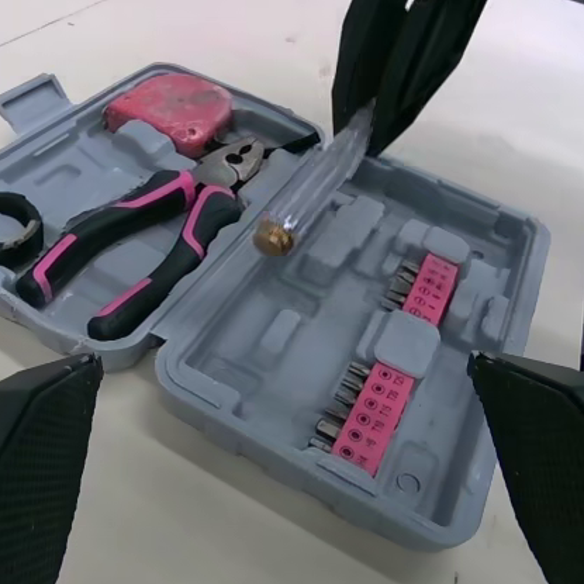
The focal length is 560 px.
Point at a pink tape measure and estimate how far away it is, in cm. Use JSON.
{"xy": [165, 102], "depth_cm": 31.3}
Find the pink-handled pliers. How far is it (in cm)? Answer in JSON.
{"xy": [107, 230], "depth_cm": 24.5}
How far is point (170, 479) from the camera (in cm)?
18.7
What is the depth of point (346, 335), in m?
0.23
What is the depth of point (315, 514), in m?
0.18
